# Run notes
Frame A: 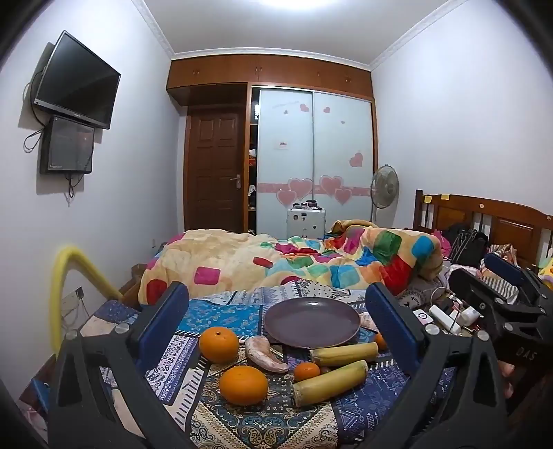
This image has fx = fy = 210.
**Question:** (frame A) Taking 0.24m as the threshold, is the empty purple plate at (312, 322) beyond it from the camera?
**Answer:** yes

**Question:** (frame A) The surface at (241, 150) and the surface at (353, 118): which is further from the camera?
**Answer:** the surface at (241, 150)

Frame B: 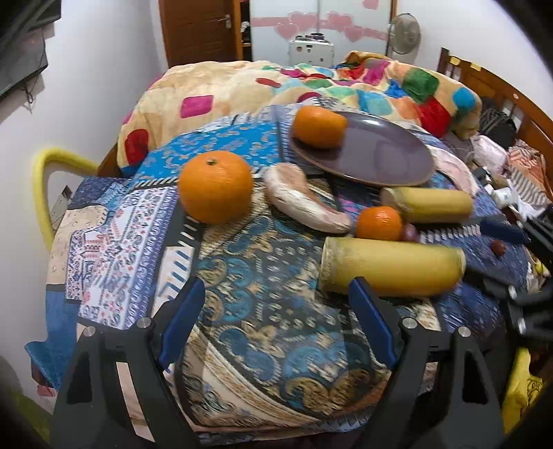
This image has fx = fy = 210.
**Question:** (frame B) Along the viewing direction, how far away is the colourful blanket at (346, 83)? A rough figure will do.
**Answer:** 0.6m

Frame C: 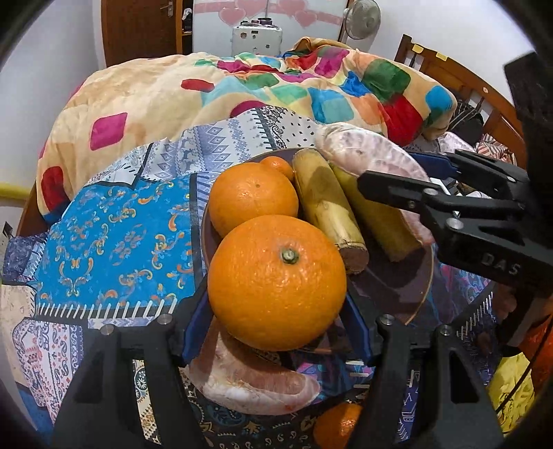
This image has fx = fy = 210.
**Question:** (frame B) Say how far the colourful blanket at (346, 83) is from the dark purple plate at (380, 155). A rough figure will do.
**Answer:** 0.5m

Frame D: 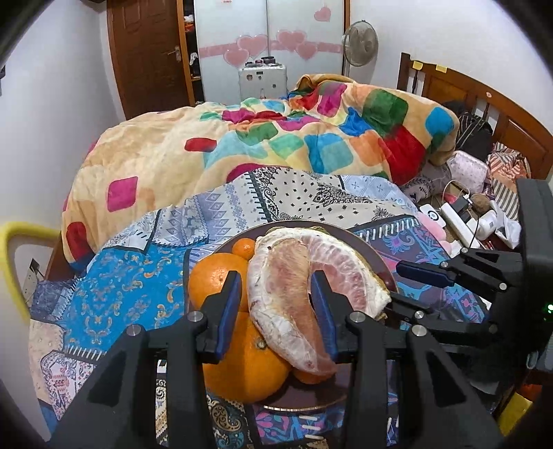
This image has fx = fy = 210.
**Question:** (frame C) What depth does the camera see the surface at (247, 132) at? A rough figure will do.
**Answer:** 0.3m

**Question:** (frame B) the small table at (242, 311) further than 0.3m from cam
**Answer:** no

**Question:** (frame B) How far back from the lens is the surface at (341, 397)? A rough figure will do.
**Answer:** 0.1m

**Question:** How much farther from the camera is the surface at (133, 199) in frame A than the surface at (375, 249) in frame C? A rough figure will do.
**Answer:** 1.4m

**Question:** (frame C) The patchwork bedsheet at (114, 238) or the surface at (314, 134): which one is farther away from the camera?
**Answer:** the surface at (314, 134)

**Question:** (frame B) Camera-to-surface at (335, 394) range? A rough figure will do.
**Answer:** 0.1m

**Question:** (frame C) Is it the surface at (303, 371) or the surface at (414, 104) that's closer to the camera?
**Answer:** the surface at (303, 371)

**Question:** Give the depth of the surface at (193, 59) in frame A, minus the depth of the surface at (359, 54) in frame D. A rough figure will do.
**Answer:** 0.7m

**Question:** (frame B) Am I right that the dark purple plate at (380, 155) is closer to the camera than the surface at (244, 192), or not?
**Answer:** no

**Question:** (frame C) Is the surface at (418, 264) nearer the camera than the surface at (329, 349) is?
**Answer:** no

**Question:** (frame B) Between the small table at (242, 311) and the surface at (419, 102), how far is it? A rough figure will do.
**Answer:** 0.8m

